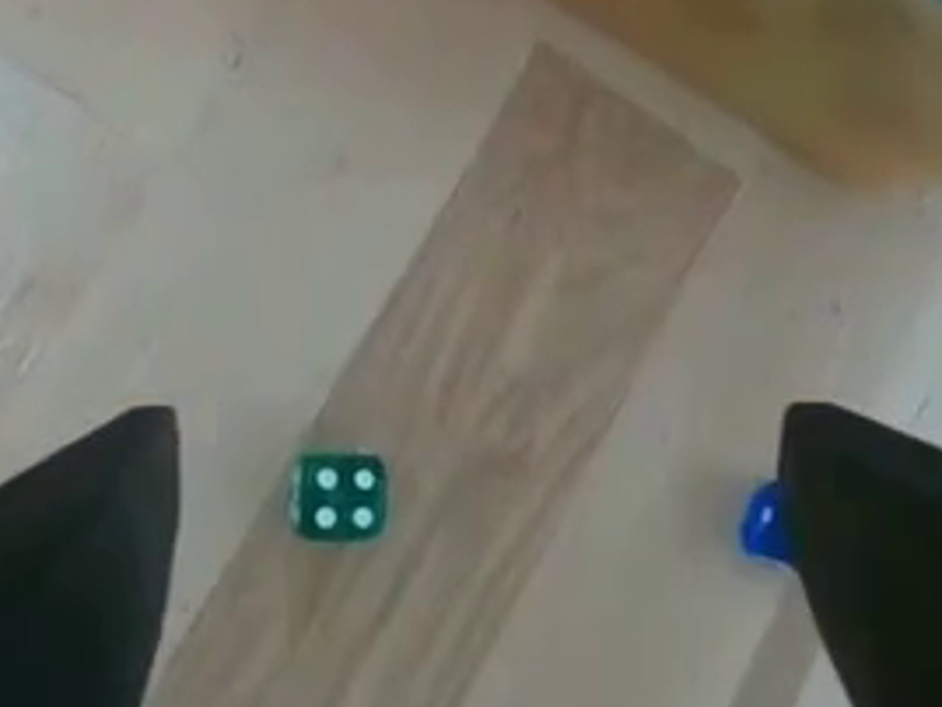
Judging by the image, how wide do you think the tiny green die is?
1.5 centimetres
